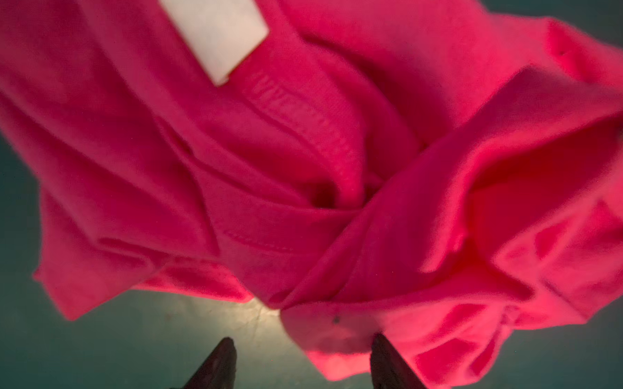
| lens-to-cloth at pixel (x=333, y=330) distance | 8.4cm |
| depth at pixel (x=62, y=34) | 7.5cm |
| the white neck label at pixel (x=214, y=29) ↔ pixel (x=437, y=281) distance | 10.2cm |
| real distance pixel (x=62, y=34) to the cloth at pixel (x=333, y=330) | 12.9cm |
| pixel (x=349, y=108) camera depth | 9.0cm |
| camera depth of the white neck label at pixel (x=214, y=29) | 7.2cm |
